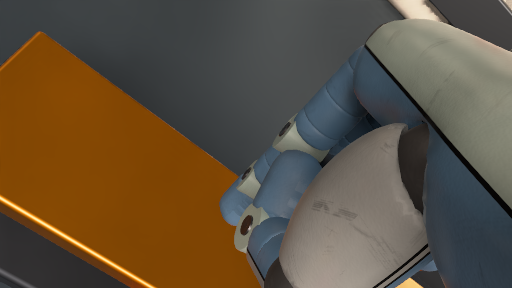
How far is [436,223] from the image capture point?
67 mm

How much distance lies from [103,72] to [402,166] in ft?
1.516

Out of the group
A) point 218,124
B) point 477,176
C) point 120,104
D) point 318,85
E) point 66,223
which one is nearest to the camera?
point 477,176

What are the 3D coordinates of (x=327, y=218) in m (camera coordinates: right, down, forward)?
(0.013, 0.013, 0.081)

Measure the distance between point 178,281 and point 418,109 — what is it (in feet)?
0.904

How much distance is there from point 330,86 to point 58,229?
0.752ft

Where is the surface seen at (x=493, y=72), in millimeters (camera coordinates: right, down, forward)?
(38, -11, 72)

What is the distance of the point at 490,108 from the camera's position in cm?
6.5

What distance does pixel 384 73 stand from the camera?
0.314ft

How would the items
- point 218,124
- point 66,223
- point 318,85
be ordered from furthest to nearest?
1. point 318,85
2. point 218,124
3. point 66,223

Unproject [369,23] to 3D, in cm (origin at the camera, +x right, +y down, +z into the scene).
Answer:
(22.5, -23.9, 90.0)

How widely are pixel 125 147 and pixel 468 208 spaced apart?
0.304 meters

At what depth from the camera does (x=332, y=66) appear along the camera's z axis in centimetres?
76.1

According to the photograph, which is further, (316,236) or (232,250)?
(232,250)

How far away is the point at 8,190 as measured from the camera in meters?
0.278

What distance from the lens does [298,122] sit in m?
0.131

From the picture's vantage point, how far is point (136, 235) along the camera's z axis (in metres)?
0.316

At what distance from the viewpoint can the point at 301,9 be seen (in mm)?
771

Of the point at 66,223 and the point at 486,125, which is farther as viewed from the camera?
the point at 66,223

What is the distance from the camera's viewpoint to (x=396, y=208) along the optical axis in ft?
0.243

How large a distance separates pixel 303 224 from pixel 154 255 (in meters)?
0.254

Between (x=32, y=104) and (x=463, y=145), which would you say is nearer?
(x=463, y=145)

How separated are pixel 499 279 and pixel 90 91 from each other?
32.5cm
